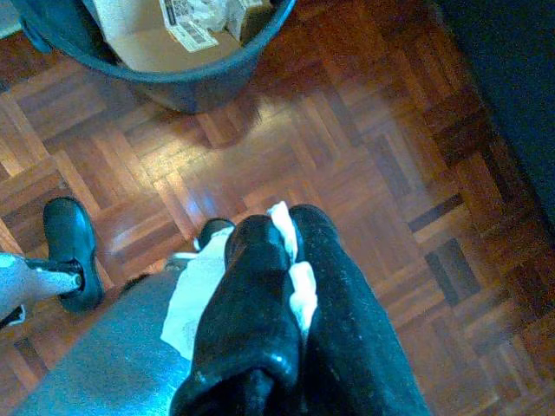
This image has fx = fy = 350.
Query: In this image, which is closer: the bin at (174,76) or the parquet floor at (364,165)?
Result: bin
